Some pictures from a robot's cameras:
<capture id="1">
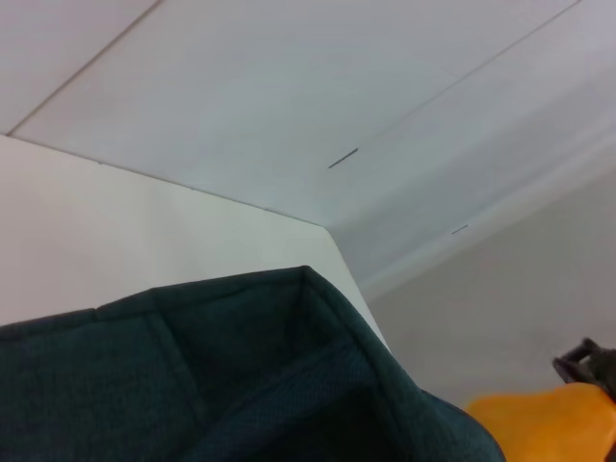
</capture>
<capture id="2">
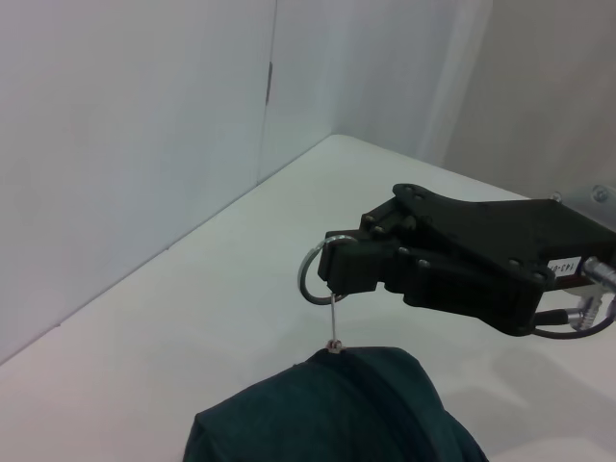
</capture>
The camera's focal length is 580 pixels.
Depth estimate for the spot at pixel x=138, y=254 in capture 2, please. 52 cm.
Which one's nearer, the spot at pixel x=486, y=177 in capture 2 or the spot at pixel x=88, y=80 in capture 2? The spot at pixel x=88, y=80 in capture 2.
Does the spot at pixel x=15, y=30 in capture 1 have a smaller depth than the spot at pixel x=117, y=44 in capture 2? Yes.
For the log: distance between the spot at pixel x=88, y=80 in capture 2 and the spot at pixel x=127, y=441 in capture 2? 24 cm.
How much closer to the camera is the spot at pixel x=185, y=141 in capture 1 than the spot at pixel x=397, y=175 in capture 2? 24 cm.
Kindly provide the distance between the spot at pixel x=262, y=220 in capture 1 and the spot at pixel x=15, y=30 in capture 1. 42 cm.
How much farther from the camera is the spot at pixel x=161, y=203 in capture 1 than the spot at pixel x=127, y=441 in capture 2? 16 cm.
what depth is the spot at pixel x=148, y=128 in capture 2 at 46 cm.
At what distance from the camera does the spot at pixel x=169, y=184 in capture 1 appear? 59 cm.
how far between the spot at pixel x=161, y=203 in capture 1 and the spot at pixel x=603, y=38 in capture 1 54 cm.
